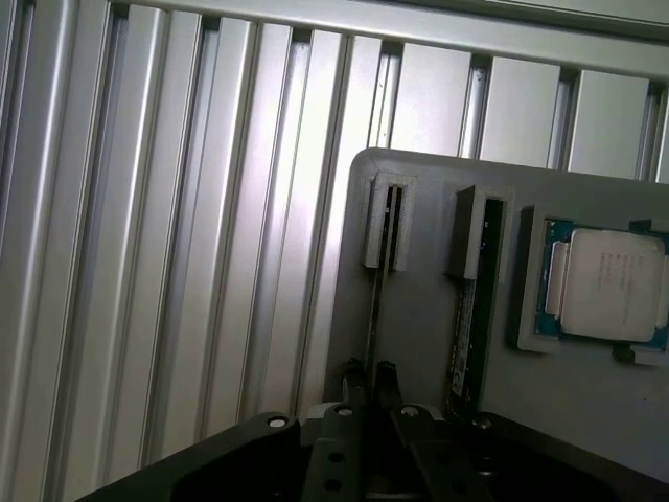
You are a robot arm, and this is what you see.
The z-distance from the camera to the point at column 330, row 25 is 7in.
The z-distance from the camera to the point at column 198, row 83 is 7in.
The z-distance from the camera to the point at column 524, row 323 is 6in.
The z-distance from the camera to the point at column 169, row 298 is 7in.
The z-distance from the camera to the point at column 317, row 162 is 7in.
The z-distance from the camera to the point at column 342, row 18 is 7in.
